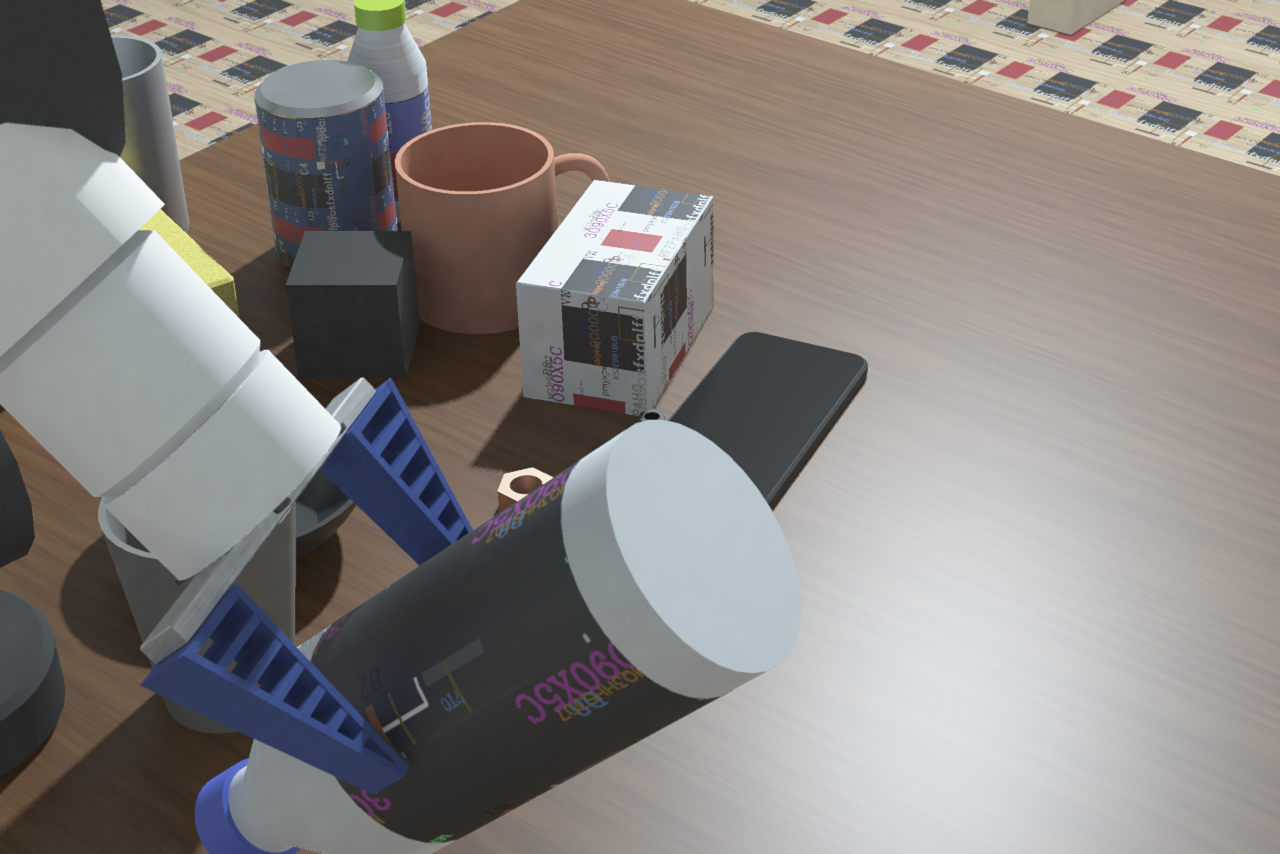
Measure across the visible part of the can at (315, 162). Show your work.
Actual size ≈ 7.3 cm
Opposite edges: (264, 169), (389, 152)
Size in the image = √((389 - 264)² + (169 - 152)²) = 126 px
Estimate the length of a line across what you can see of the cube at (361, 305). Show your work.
Actual size ≈ 7.4 cm
Opposite edges: (288, 305), (417, 305)
Size in the image = 417 - 288 = 129 px
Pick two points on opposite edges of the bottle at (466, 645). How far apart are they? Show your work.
Actual size ≈ 6.4 cm
Opposite edges: (416, 568), (557, 785)
Size in the image = √((557 - 416)² + (785 - 568)²) = 259 px
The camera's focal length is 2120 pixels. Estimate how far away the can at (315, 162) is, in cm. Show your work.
Depth = focal length × actual size / size in the image = 2120 × 7.3 / 126 = 122.8 cm
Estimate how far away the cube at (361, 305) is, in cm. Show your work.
Depth = focal length × actual size / size in the image = 2120 × 7.4 / 129 = 121.6 cm
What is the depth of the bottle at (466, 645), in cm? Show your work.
Depth = focal length × actual size / size in the image = 2120 × 6.4 / 259 = 52.4 cm
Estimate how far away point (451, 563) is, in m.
0.52
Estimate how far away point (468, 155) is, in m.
1.23
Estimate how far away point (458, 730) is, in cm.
50.9
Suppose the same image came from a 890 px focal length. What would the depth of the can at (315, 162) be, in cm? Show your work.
Depth = focal length × actual size / size in the image = 890 × 7.3 / 126 = 51.6 cm
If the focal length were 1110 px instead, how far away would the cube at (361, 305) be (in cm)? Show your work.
Depth = focal length × actual size / size in the image = 1110 × 7.4 / 129 = 63.7 cm
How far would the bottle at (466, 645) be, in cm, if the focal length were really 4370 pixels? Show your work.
Depth = focal length × actual size / size in the image = 4370 × 6.4 / 259 = 108.0 cm
